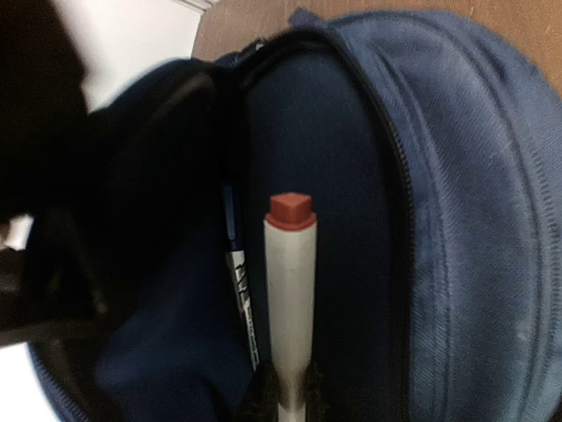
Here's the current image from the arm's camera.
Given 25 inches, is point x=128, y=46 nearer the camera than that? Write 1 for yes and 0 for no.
1
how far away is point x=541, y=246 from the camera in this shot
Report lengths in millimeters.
66 millimeters
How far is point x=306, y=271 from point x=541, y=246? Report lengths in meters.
0.071 meters
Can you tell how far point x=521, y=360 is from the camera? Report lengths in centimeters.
6.9 centimeters
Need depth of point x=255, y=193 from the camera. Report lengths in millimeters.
151 millimeters
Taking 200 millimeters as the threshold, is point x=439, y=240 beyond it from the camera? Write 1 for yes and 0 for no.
0
